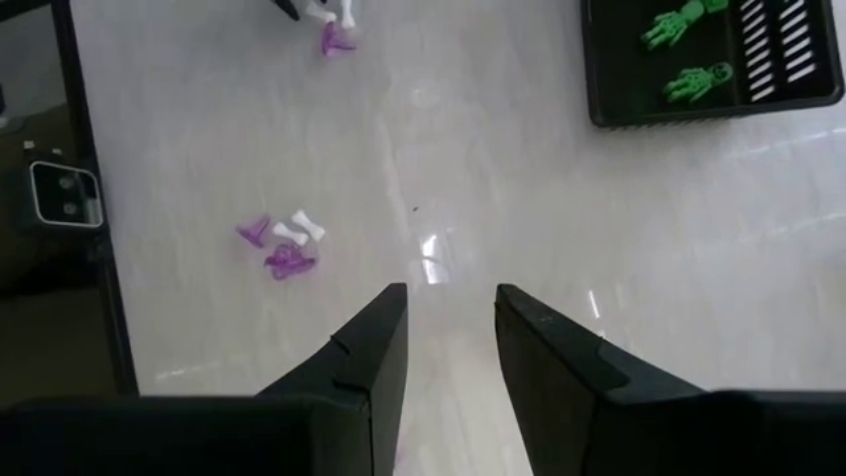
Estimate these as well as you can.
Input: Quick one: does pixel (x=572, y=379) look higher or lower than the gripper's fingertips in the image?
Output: lower
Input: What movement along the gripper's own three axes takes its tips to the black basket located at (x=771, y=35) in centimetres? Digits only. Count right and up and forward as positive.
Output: [+17.7, +7.5, +15.6]
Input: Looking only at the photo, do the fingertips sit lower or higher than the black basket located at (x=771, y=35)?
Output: lower
